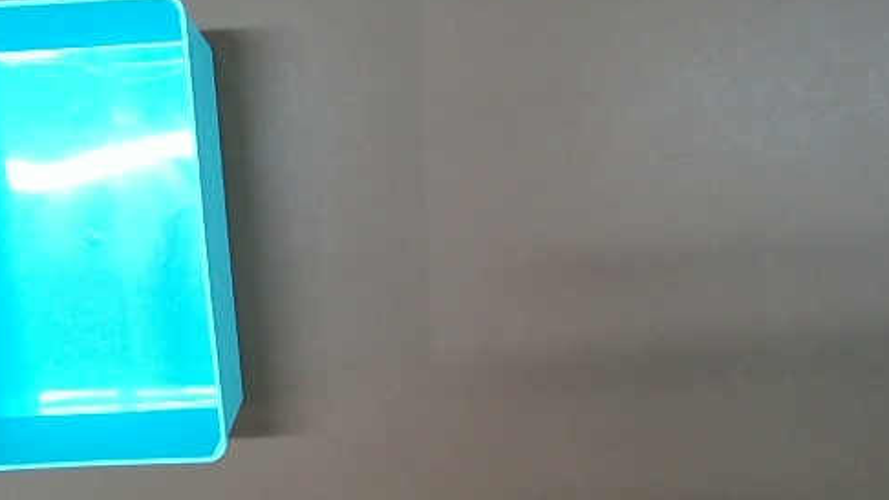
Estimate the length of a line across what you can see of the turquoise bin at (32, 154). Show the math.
True span ~ 32.3 cm
Opposite edges: (11, 1), (53, 466)
Apparent span = sqrt((53 - 11)**2 + (466 - 1)**2) = 467 px
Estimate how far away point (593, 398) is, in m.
0.612
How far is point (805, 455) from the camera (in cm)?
62.2
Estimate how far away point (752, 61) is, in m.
0.561
